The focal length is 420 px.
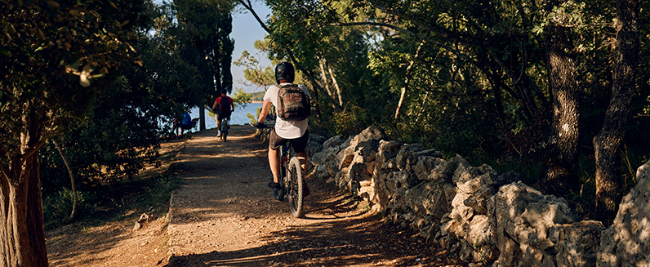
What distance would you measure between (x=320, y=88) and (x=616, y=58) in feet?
29.8

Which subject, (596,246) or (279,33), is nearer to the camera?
(596,246)

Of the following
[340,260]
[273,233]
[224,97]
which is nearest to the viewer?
[340,260]

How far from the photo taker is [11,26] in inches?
93.0

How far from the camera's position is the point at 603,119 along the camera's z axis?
6.23m

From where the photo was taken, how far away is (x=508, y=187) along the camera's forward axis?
3861 millimetres

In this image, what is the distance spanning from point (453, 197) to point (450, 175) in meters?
0.38

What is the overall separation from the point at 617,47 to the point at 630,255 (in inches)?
110

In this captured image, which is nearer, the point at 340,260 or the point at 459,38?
the point at 340,260

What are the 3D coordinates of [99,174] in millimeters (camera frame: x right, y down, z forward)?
(-5042, 911, 9322)

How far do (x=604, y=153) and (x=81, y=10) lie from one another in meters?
4.88

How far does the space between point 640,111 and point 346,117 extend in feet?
20.2

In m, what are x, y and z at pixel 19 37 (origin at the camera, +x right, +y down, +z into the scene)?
(-2.13, -0.67, 2.91)

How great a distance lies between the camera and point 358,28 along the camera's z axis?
61.8 feet

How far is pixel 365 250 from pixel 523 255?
74.3 inches

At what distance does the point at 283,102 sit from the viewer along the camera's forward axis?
557cm

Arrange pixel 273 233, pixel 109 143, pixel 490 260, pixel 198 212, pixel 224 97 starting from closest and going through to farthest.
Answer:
pixel 490 260
pixel 273 233
pixel 198 212
pixel 109 143
pixel 224 97

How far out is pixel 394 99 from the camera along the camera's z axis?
12.1 meters

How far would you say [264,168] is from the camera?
1081cm

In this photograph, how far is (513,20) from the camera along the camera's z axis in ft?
18.6

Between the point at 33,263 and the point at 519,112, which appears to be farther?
the point at 519,112

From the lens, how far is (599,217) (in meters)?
4.14

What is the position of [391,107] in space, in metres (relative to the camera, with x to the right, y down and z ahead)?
(1.83, -0.72, 11.49)
